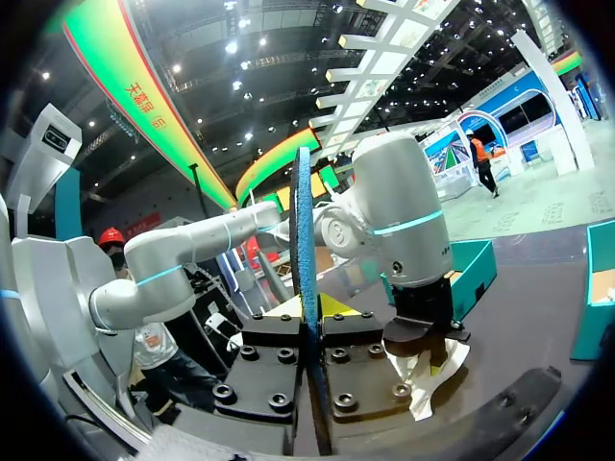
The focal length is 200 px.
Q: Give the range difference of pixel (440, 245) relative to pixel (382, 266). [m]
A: -0.04 m.
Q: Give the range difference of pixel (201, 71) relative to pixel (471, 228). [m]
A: 1.15 m.
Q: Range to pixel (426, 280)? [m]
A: 0.20 m.
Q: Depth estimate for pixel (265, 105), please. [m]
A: 5.86 m.
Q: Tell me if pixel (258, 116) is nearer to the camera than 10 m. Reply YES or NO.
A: YES.
